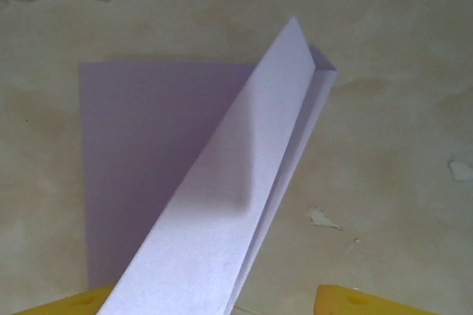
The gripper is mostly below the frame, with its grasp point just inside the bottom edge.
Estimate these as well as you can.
Camera distance of the paper at pixel 194,144?
(A) 330 millimeters (B) 105 millimeters (C) 186 millimeters (D) 585 millimeters
(B)
Is it an upward or downward move in the gripper's image to point at the paper at pixel 194,144?
(A) down (B) up
(B)
Where is the paper at pixel 194,144 left-right relative to the gripper fingers, and how far? Report lengths in mm.
Left by 9 millimeters
